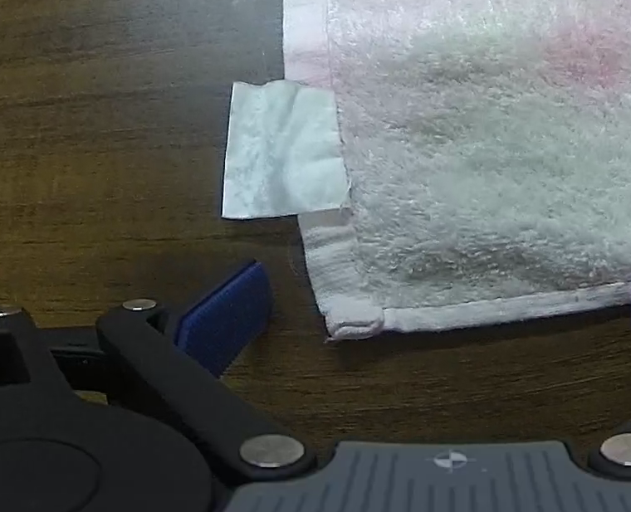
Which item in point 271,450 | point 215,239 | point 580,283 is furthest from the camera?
point 215,239

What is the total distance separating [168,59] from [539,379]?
0.495 ft

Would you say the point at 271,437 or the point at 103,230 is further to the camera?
the point at 103,230

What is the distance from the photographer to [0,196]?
19.0 centimetres

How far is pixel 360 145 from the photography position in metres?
0.176

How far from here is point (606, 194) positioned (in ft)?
0.531

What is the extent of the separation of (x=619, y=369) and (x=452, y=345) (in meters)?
0.046

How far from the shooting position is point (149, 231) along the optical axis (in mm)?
180

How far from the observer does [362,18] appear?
0.191m

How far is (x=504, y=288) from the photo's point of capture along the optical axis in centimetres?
16.0

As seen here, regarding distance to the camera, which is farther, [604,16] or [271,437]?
[604,16]

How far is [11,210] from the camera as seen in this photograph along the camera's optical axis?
188mm

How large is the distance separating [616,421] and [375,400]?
0.063 metres

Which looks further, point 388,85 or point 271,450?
point 388,85

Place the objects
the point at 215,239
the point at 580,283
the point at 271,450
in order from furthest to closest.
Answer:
the point at 215,239 > the point at 580,283 > the point at 271,450

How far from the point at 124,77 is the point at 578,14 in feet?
0.507

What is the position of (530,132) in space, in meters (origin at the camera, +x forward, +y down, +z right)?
(0.171, -0.035, 0.062)

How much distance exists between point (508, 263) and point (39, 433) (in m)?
0.126

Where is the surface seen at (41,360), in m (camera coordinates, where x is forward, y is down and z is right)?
(0.088, 0.017, -0.042)

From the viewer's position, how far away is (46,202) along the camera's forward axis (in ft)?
0.614

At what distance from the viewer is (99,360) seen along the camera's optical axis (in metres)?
0.100

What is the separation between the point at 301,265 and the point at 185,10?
102mm

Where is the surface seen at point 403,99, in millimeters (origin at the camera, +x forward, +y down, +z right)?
(179, -46, 26)
